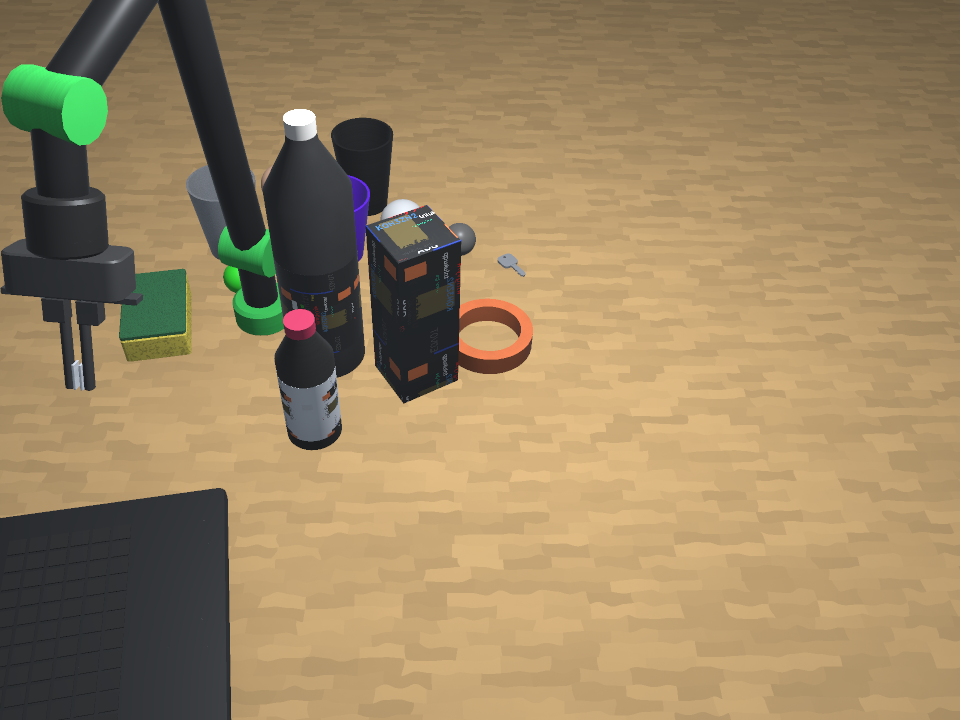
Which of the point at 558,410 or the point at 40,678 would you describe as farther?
the point at 558,410

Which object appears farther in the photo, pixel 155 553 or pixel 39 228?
pixel 155 553

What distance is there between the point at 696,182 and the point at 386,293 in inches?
24.07

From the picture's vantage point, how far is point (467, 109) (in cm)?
147.7

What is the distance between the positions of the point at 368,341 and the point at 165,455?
266 mm

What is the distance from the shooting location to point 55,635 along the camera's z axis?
0.81 meters

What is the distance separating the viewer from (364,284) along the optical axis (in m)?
1.17

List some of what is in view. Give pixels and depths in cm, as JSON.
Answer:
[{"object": "bottle", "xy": [307, 383], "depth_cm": 91.0}]

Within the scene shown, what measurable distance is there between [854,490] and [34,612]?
0.81 m

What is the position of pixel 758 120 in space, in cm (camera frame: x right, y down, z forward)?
(44.7, -38.4, 148.2)

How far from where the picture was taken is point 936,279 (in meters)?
1.22

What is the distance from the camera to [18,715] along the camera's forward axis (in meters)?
0.76

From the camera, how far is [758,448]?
39.58 inches

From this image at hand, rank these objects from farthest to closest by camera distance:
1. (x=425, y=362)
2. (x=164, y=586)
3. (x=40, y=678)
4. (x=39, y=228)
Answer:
(x=425, y=362) > (x=164, y=586) > (x=40, y=678) > (x=39, y=228)

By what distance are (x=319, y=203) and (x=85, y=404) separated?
0.37 metres

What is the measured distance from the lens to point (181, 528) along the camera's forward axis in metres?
0.90

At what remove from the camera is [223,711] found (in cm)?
77.2

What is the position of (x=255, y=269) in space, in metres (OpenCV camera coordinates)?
(-0.250, -0.101, 1.029)
